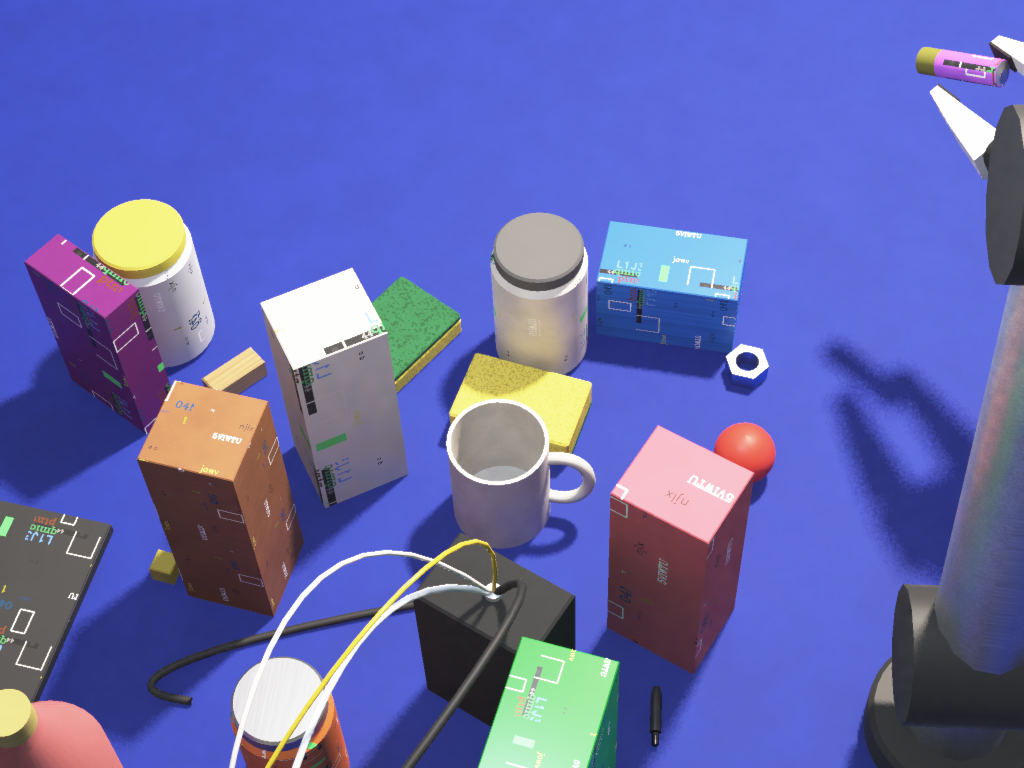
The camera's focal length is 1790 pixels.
Pick the farther one: the point at (x=292, y=458) or the box near (x=223, y=496). Reply in plain English.
Between the point at (x=292, y=458) and the box near (x=223, y=496), the greater distance from the camera belongs to the point at (x=292, y=458).
Pick the farther one: the point at (x=526, y=714) or the jar near (x=540, y=292). Reply in plain English.
Between the point at (x=526, y=714) and the jar near (x=540, y=292), the greater distance from the camera belongs to the jar near (x=540, y=292).
Pick the farther one: the point at (x=458, y=649) or the point at (x=429, y=60). Reply in plain English.
Between the point at (x=458, y=649) and the point at (x=429, y=60), the greater distance from the camera belongs to the point at (x=429, y=60).
